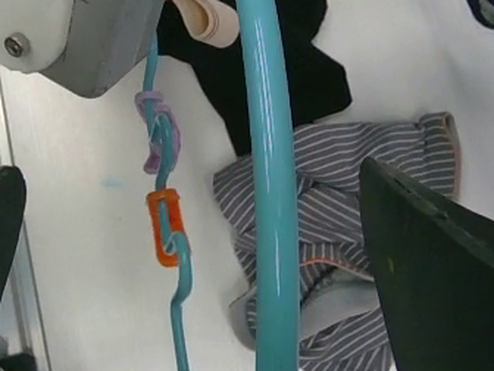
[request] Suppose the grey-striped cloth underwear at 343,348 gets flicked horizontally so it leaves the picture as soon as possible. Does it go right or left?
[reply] right
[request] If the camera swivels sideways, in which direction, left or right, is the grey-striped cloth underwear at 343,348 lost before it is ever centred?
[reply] left
